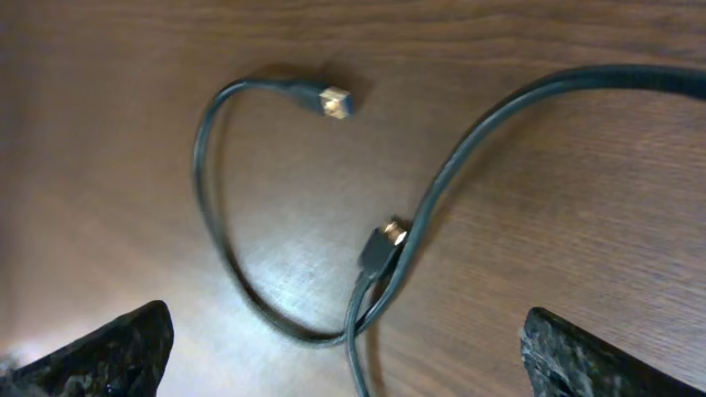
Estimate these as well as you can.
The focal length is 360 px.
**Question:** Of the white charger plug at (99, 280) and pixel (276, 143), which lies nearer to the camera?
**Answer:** Can't see any white charger plug

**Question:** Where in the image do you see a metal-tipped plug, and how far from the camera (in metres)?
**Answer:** (338, 104), 0.165m

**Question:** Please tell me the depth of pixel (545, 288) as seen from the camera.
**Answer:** 0.136m

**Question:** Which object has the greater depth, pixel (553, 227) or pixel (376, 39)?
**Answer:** Pixel (376, 39)

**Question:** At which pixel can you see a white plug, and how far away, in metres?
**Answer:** White plug not visible

